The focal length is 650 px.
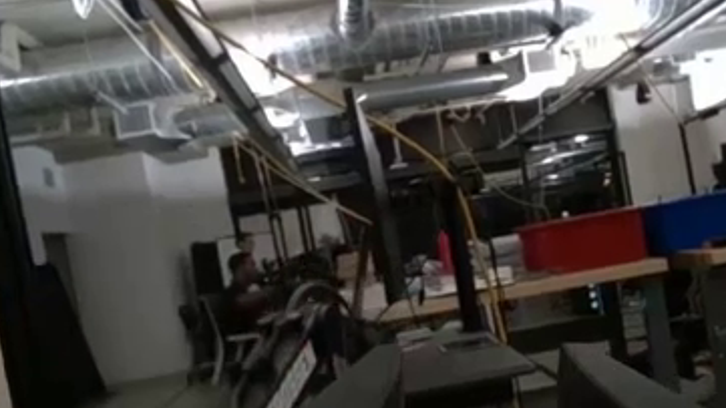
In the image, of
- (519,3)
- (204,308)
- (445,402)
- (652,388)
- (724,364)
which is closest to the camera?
(652,388)

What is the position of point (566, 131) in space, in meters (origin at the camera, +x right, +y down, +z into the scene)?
(1.825, -0.645, 5.804)

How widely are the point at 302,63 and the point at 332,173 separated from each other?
143.2 centimetres

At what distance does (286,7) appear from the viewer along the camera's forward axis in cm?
441.7

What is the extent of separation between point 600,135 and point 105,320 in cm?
460.1

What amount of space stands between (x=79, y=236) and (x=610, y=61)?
15.675 feet

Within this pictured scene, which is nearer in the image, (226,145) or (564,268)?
(564,268)

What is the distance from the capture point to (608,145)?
574.4cm

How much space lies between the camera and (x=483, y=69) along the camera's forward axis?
5.328 meters

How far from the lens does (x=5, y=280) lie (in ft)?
2.144

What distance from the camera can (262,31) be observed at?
4.454 meters

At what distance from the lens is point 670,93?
566.1 centimetres

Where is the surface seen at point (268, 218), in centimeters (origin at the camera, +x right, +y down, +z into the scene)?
(-80.0, 13.1, 575.2)

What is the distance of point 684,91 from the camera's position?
18.539ft

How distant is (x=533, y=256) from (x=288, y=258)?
10.478ft

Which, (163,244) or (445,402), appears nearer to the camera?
(445,402)

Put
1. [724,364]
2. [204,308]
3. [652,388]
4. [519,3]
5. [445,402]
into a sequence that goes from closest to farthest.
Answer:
1. [652,388]
2. [445,402]
3. [724,364]
4. [519,3]
5. [204,308]

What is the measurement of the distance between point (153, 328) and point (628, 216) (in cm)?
434.1

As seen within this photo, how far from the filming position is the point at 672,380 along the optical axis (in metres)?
2.499

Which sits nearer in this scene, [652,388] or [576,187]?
[652,388]

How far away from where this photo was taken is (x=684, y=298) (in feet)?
8.655

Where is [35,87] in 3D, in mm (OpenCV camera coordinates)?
(-2065, -728, 4395)

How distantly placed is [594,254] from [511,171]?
326.2 centimetres
